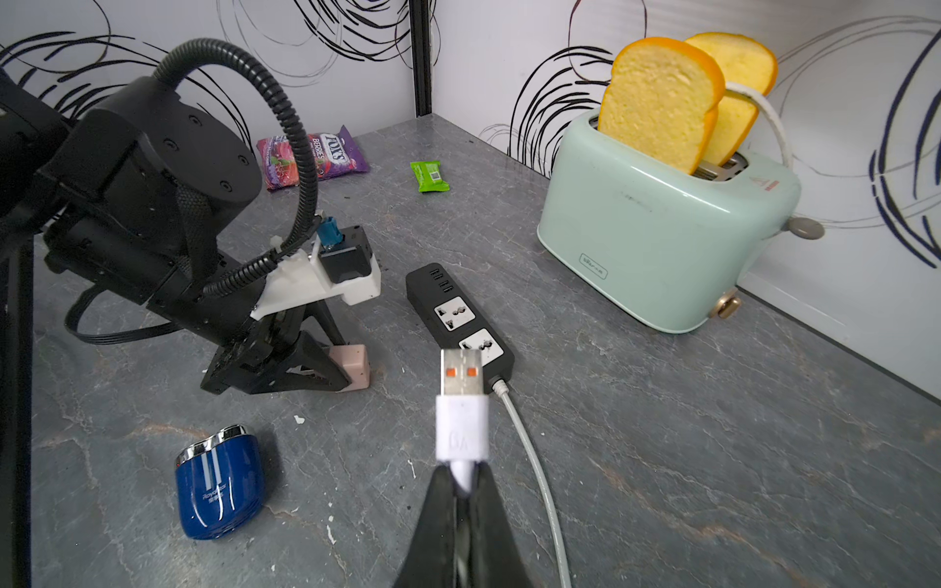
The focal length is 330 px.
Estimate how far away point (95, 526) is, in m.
0.252
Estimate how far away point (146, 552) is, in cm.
24.4
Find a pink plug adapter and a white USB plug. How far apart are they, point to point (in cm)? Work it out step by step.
Pink plug adapter: pixel (354, 366), depth ≈ 30.5 cm
White USB plug: pixel (461, 402), depth ≈ 8.9 cm
Offset in the image plane ≈ 10.5 cm
Depth offset = 30.5 - 8.9 = 21.6 cm
Straight-line distance = sqrt(offset in the image plane^2 + depth offset^2) = sqrt(10.5^2 + 21.6^2) = 24.0 cm
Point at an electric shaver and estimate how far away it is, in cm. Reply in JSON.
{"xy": [219, 491], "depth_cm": 24.3}
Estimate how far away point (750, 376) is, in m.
0.357
